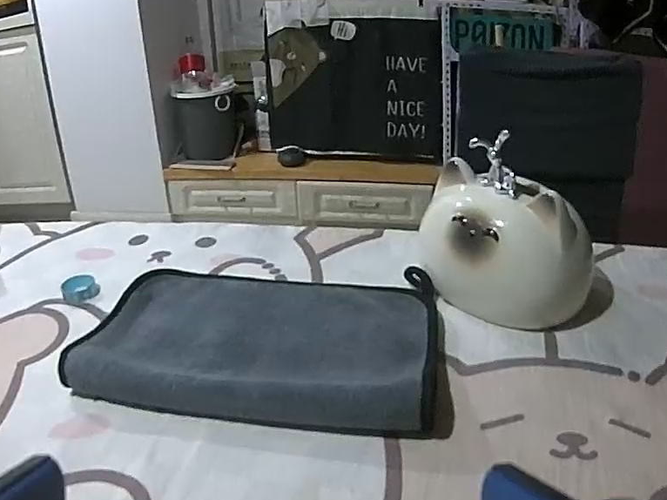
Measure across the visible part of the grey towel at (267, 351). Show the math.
Real span ≈ 30.3 cm
Opposite edges: (64, 351), (437, 351)
Apparent span = 437 - 64 = 373 px
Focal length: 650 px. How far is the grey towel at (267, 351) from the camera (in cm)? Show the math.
Depth = focal length × real span / apparent span = 650 × 30.3 / 373 = 52.8 cm
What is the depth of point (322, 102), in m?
2.184
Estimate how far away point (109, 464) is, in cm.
45.2
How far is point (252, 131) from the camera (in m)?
2.461
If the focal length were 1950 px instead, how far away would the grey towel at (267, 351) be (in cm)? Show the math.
Depth = focal length × real span / apparent span = 1950 × 30.3 / 373 = 158.4 cm
